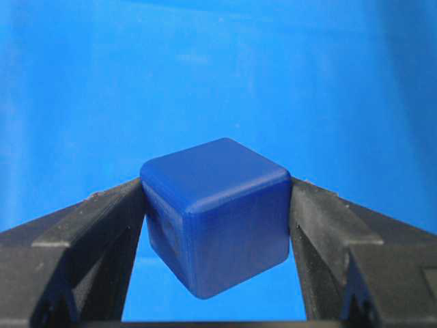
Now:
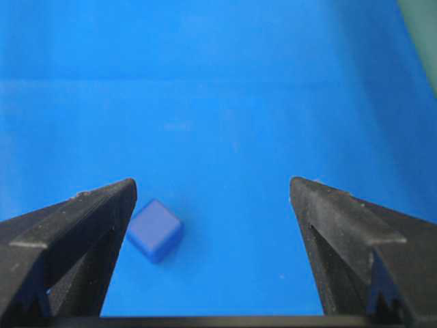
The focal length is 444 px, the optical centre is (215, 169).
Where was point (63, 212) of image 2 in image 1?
on the gripper
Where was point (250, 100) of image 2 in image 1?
[267, 36]
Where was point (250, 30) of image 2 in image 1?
out of view
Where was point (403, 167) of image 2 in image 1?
[413, 120]
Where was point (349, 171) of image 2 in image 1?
[360, 119]
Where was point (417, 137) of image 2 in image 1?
[430, 92]
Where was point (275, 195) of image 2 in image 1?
[285, 136]
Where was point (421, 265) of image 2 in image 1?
on the gripper
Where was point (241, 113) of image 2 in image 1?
[257, 50]
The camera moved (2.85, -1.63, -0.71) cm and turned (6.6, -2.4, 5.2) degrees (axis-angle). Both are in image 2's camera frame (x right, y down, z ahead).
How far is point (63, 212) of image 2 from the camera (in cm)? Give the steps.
In image 1: it moves with the camera, so can't triangulate
Estimated depth ≈ 11.0 cm
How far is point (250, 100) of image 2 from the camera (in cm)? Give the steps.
In image 1: (267, 36)
Lens distortion: small
Without the rotation = (267, 36) rotated by (-6.6, 2.4, -5.2) degrees = (275, 85)
Shift in x = 275 − 250 = 25 px
Pixels from centre = 275 − 215 = 60 px
Depth = (focal length × move right − pixels from centre × move ahead) / shift = (444 × 2.85 − 60 × (-0.71)) / 25 = (1265.4 − (-42.6)) / 25 = 1308 / 25 = 52.3 cm
